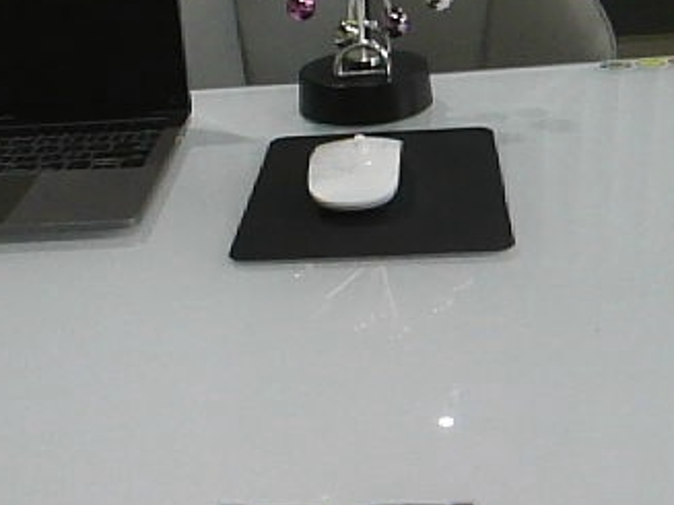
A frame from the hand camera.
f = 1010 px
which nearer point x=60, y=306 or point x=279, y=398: point x=279, y=398
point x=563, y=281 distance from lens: 53.3 cm
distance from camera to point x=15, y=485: 40.9 cm
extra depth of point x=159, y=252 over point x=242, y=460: 18.7 cm
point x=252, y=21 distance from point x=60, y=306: 55.4 cm
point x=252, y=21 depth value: 103.3 cm
